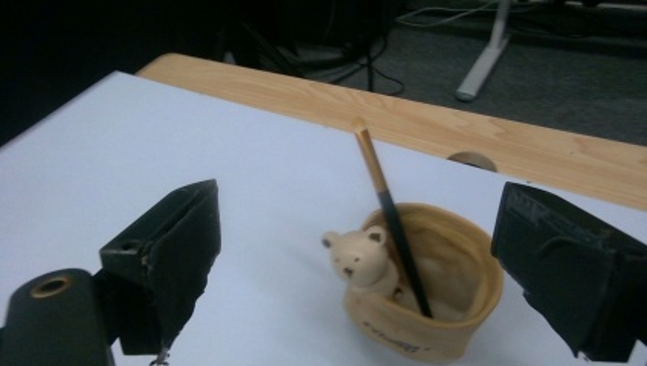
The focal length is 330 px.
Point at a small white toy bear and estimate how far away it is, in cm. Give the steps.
Location: (365, 267)
Endpoints: (356, 231), (364, 293)
Span in the image = √((364 - 356)² + (293 - 231)²) = 63 px
True span ≈ 3.2 cm
Depth = focal length · true span / span in the image = 330 · 3.2 / 63 = 16.8 cm
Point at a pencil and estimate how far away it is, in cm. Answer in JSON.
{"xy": [389, 211], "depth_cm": 19.3}
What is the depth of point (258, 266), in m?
0.27
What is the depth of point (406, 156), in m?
0.32
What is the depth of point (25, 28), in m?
0.92
